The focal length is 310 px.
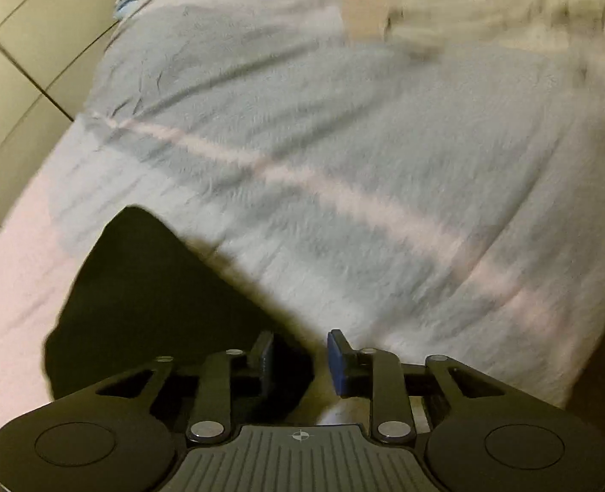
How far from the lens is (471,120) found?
9.36 inches

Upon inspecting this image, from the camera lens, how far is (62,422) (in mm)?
46

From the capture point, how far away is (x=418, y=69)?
1.007 feet

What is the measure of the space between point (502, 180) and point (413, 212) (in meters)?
0.075

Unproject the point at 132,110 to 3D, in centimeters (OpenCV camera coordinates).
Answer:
(-39.1, -31.8, 60.8)

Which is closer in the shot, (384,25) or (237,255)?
(237,255)

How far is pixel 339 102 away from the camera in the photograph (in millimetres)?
335

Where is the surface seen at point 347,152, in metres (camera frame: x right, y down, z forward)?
(0.042, -0.088, 0.288)

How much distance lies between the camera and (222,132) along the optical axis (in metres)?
0.409

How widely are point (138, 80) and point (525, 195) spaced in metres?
0.785

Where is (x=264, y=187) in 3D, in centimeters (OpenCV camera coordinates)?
(-3.8, -5.9, 31.2)

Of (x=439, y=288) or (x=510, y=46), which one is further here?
(x=510, y=46)

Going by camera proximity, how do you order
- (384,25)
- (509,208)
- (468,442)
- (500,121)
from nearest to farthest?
1. (468,442)
2. (509,208)
3. (500,121)
4. (384,25)

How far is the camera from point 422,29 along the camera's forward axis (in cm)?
30.6

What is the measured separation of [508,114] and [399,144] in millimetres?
111

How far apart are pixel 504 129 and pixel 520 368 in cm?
18.9

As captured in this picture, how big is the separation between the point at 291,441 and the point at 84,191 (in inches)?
27.86

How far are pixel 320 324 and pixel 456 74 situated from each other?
29.4 centimetres

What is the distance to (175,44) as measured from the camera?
54.0 centimetres

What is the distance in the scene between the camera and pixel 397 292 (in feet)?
0.658

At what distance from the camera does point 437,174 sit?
22.8 centimetres

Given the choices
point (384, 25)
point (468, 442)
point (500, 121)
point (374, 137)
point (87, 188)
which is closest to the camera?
point (468, 442)

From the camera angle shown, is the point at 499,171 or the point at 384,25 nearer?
the point at 499,171
